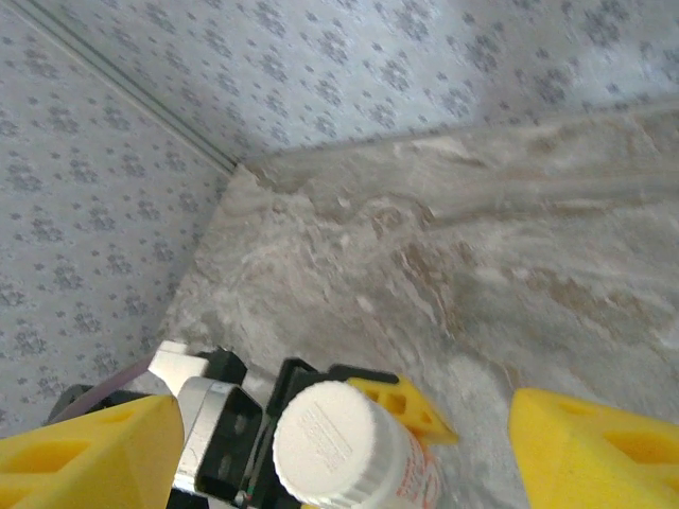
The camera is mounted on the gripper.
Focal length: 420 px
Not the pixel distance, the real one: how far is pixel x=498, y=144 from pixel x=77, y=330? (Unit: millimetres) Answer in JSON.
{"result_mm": 742}

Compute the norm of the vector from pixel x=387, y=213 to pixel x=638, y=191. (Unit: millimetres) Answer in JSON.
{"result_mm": 283}

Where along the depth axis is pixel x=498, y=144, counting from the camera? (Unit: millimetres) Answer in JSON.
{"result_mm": 516}

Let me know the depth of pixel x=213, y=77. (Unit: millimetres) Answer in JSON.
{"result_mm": 674}

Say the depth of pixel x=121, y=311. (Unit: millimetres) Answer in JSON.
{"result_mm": 777}

